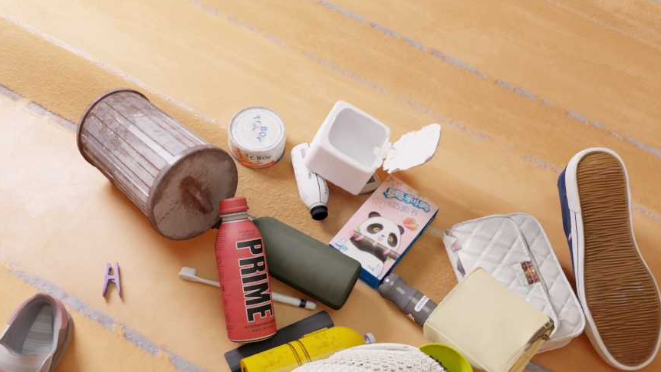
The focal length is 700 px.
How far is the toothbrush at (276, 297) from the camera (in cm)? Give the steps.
Edge pixels: (179, 271), (316, 306)
Physical size across the line of sight ≈ 18.7 cm
Size in the image = sqrt((316 - 179)^2 + (306 - 271)^2) = 141 px
Depth = focal length * physical size / size in the image = 700 * 18.7 / 141 = 92.8 cm
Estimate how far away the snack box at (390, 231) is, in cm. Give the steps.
Edge pixels: (427, 198), (359, 278)
Physical size across the line of sight ≈ 14.6 cm
Size in the image = sqrt((427 - 359)^2 + (278 - 198)^2) = 105 px
Depth = focal length * physical size / size in the image = 700 * 14.6 / 105 = 97.3 cm
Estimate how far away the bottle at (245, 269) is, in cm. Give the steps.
Edge pixels: (233, 197), (254, 341)
Physical size across the line of sight ≈ 18.2 cm
Size in the image = sqrt((254 - 233)^2 + (341 - 197)^2) = 146 px
Depth = focal length * physical size / size in the image = 700 * 18.2 / 146 = 87.3 cm
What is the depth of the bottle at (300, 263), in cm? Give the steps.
Edge pixels: (253, 222), (358, 279)
Physical size across the line of sight ≈ 15.8 cm
Size in the image = sqrt((358 - 253)^2 + (279 - 222)^2) = 119 px
Depth = focal length * physical size / size in the image = 700 * 15.8 / 119 = 92.9 cm
